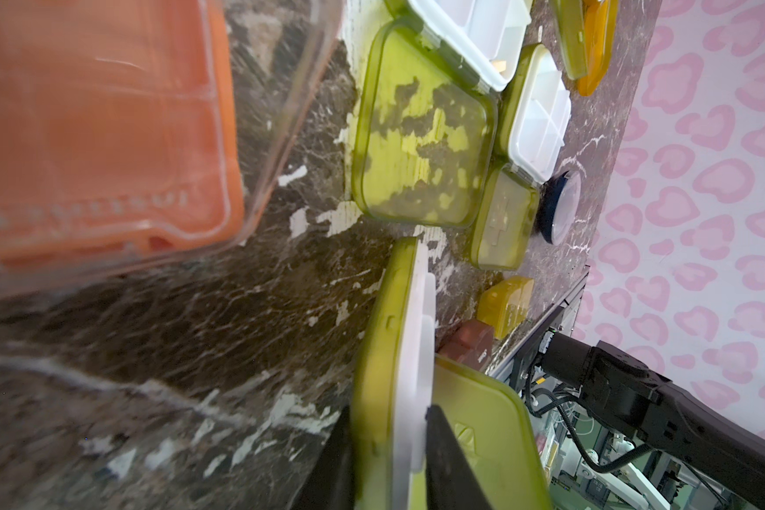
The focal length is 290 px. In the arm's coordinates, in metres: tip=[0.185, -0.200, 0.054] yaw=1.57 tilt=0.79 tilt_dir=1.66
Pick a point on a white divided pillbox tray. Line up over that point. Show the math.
White divided pillbox tray: at (480, 22)
Spot straight below the gripper: (313, 349)
Gap right in the image: about 0.080 m
Gap up in the image: about 0.117 m
Image right, in the arm's axes = (cos(yaw), sin(yaw)) = (cos(1.57), sin(1.57)) = (0.001, 1.000)
Image up, in the arm's axes = (-sin(yaw), cos(yaw)) = (-1.000, 0.001)
Move = gap right * image right + gap up * image up = 0.080 * (0.001, 1.000) + 0.117 * (-1.000, 0.001) = (-0.117, 0.080) m
Target = tip + move = (0.185, -0.200) + (-0.117, 0.080) = (0.068, -0.120) m
Length of the move = sqrt((-0.117)^2 + 0.080^2) = 0.142 m
Lined up before the move (within 0.02 m)? 0.142 >= 0.02, so no
